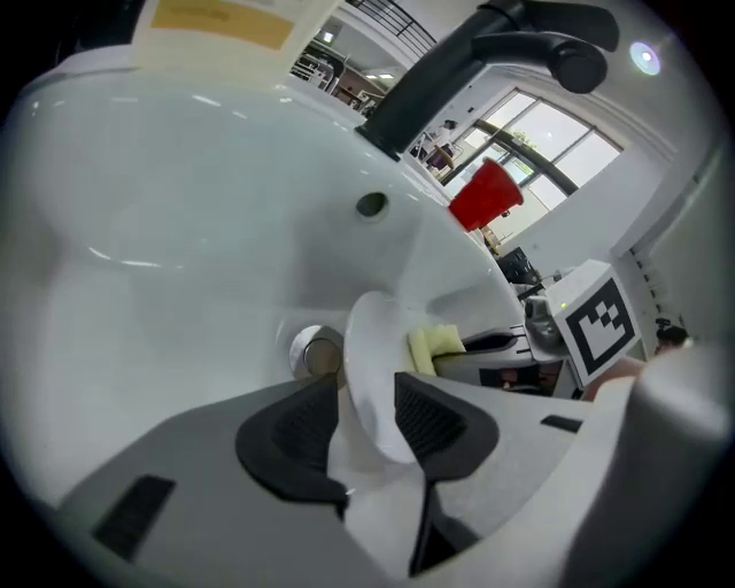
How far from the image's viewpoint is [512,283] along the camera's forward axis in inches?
78.33

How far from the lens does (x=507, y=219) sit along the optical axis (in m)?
2.834

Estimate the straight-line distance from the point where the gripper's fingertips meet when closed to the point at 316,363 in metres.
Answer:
0.056

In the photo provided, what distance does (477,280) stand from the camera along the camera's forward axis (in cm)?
23.7

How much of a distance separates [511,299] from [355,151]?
31.2 centimetres

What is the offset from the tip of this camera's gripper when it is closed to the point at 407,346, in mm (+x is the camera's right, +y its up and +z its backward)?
(38, -8, -72)

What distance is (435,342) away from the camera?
0.178m

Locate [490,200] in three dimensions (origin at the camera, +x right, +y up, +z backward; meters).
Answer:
(0.142, 0.102, -0.157)

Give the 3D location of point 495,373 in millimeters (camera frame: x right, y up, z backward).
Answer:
(117, -75, -125)

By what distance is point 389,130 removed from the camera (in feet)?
0.322

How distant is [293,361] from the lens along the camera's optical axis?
5.05 inches

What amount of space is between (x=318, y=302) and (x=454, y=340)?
147mm

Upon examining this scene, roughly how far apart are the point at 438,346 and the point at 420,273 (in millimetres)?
83

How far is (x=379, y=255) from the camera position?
147 mm

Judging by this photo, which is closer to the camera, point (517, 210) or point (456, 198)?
point (456, 198)

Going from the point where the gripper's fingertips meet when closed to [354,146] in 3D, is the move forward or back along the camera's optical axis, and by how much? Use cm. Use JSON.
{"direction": "back", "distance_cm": 2.7}

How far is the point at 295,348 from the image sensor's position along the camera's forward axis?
0.133 m

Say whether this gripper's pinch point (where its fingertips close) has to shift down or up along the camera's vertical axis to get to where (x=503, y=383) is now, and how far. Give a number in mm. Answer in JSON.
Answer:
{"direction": "down", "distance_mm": 29}

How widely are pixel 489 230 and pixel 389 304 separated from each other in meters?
3.990

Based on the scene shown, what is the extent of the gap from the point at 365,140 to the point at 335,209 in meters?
0.056

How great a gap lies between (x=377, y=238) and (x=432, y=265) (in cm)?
8.3

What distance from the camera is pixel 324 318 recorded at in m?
0.157

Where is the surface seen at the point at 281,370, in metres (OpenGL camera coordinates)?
(-0.065, -0.062, -0.121)

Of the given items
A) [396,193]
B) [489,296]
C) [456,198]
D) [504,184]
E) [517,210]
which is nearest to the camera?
[396,193]

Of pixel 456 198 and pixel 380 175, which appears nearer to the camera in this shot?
pixel 380 175

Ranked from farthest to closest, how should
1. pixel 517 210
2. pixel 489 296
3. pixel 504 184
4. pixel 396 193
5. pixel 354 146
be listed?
pixel 517 210 → pixel 489 296 → pixel 504 184 → pixel 396 193 → pixel 354 146

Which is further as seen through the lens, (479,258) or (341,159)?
(479,258)
